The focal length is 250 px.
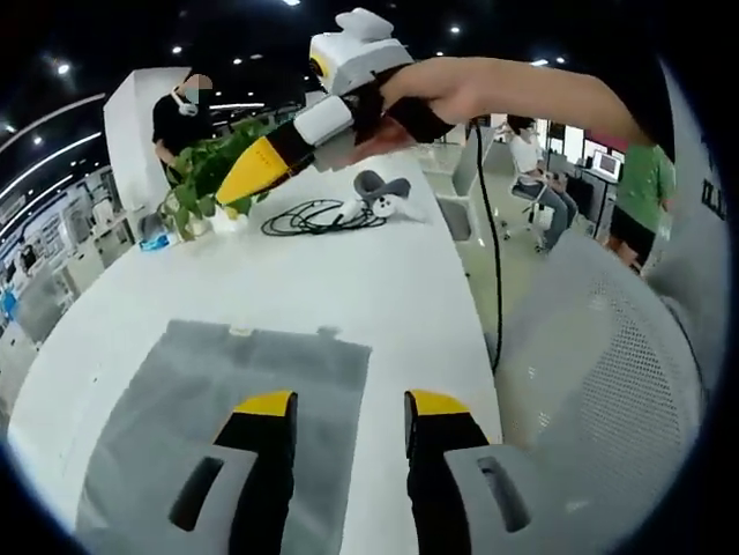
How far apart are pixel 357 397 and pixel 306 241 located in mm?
374

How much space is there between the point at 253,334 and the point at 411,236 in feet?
1.182

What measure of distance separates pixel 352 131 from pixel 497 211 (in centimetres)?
329.7

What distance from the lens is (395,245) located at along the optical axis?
47.4 centimetres

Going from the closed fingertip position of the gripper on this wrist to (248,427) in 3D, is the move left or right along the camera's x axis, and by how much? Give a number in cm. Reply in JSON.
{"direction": "left", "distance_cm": 4.0}

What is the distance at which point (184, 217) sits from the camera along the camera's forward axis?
48.6 cm

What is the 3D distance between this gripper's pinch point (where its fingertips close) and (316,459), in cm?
12.1

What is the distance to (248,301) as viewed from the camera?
361 millimetres

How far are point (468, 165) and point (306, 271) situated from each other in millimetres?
1060

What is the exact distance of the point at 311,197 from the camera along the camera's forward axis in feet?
2.588

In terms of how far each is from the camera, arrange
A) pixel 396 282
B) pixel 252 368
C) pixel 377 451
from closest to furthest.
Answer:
pixel 377 451 < pixel 252 368 < pixel 396 282

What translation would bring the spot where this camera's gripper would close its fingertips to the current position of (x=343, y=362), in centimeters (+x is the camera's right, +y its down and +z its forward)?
(-1.7, 3.9, 13.7)

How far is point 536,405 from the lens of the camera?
0.172 m

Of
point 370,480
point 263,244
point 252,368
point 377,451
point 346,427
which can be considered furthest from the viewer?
point 263,244

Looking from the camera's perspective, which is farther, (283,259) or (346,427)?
(283,259)

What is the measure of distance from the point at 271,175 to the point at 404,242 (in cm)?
37.9

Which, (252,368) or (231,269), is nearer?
(252,368)

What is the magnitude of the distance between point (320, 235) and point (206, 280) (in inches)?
10.50

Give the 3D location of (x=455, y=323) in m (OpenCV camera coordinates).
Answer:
(0.122, 0.053, 0.299)

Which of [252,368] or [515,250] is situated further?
[515,250]

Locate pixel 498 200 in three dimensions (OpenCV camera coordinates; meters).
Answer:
(2.043, -1.212, 3.107)

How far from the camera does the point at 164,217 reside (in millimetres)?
529

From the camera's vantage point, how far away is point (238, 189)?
0.127 m

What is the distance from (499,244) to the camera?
2141 mm

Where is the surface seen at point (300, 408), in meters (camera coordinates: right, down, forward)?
(-0.060, 0.126, 0.215)

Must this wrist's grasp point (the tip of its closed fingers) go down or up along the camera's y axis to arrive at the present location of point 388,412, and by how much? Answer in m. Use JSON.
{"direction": "down", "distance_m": 0.074}

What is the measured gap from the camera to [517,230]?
7.709 feet
